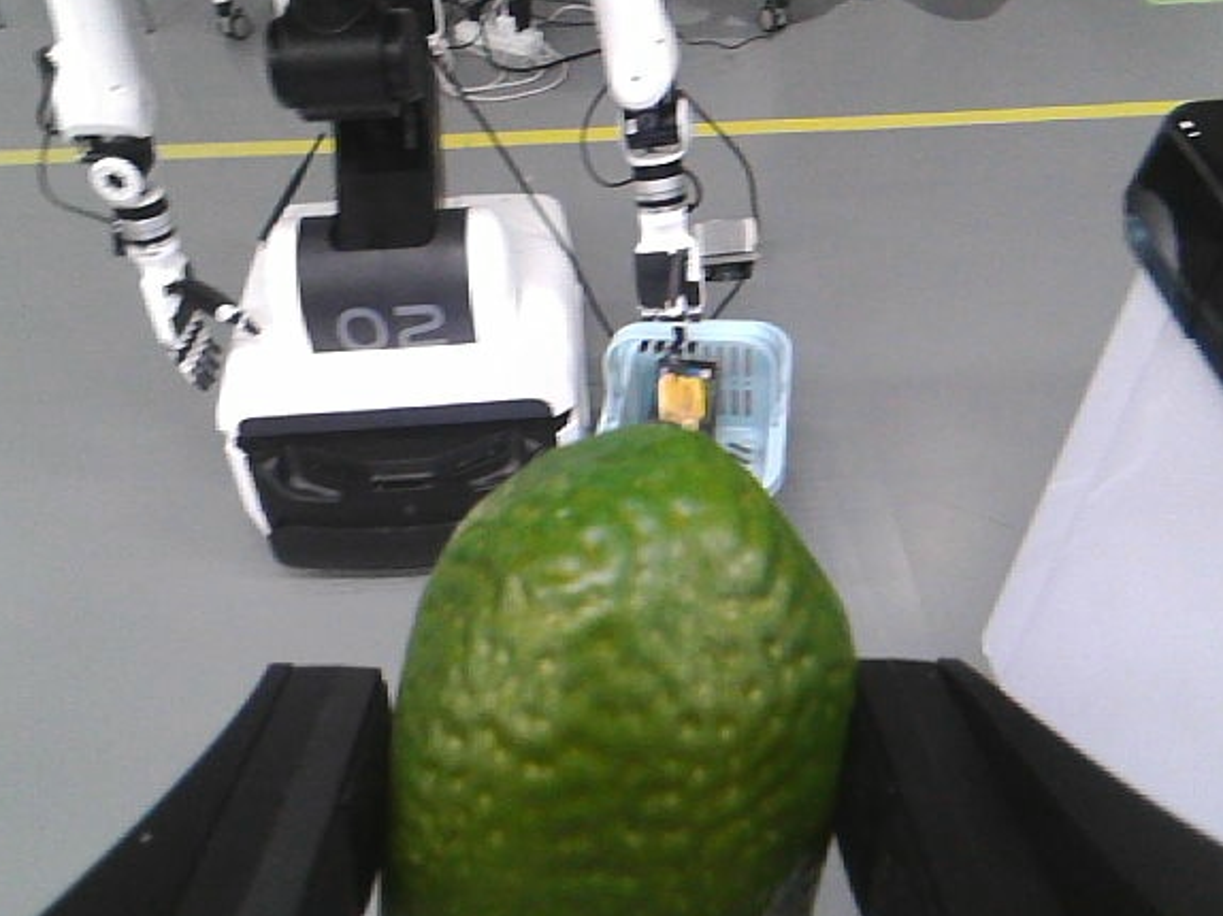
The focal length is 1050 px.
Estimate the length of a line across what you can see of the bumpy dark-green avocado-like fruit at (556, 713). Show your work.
Real span ~ 4.9 cm
Endpoints: (398, 705), (847, 730)
Apparent span = sqrt((847 - 398)**2 + (730 - 705)**2) = 450 px
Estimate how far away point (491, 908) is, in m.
0.105
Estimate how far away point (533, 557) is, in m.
0.105
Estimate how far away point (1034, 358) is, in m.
1.742
